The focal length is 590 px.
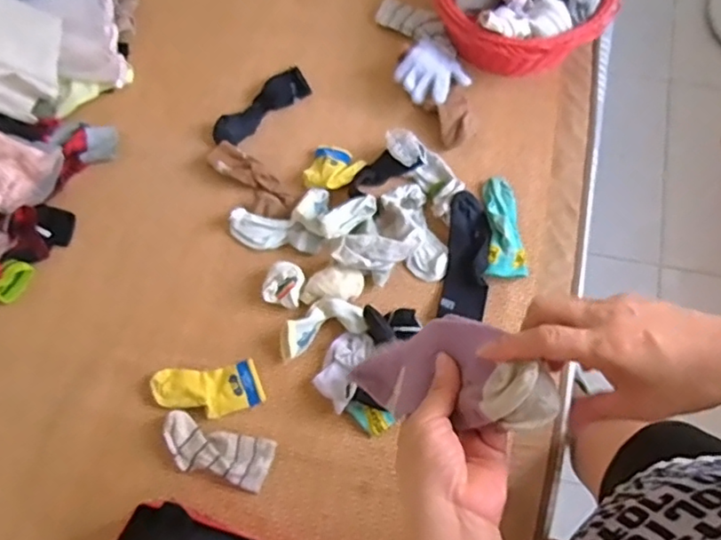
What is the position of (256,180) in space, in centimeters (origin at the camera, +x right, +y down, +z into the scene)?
(-16.1, -13.8, 92.0)

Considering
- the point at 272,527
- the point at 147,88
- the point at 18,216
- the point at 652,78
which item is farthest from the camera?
the point at 652,78

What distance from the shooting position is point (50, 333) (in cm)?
87.2

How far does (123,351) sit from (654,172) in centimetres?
120.4

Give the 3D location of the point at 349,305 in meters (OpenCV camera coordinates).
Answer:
(-0.016, 0.051, 0.841)

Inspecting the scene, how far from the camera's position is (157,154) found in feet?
3.168

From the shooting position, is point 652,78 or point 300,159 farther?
point 652,78

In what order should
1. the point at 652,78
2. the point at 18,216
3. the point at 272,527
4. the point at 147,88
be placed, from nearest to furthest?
the point at 272,527 → the point at 18,216 → the point at 147,88 → the point at 652,78

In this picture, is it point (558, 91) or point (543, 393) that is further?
point (558, 91)

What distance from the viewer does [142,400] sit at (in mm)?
837

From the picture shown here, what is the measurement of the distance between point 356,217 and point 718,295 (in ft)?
3.027

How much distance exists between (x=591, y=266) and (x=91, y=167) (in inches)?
41.36

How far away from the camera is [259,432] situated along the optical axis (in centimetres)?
80.9

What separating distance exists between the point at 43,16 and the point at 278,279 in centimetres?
58.4

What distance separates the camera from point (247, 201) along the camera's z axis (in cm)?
91.9

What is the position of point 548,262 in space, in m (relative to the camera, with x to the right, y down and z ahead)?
(0.272, -0.011, 0.860)

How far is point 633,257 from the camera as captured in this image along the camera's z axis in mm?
1344

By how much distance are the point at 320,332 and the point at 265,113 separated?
0.380 m

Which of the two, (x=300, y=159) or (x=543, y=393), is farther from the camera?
(x=300, y=159)

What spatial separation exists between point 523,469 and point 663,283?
2.524 ft

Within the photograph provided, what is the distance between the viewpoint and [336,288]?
0.846 meters

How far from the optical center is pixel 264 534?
0.780 metres

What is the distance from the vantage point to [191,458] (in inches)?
31.55
